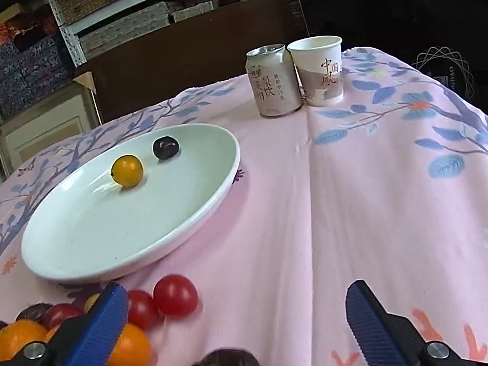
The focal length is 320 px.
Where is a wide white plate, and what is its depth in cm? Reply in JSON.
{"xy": [90, 231], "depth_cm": 31.8}
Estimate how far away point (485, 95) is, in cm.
95.2
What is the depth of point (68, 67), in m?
1.203
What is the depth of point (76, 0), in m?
0.966
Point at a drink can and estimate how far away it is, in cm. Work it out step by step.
Location: (269, 65)
Opposite edges: (251, 87), (296, 74)
Size in the image = √((296 − 251)² + (87 − 74)²) = 47 px
Physical size ≈ 6.1 cm
Depth = focal length × physical size ÷ size in the image = 320 × 6.1 ÷ 47 = 41.5 cm
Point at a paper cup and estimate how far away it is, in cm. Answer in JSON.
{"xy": [318, 62], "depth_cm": 36.1}
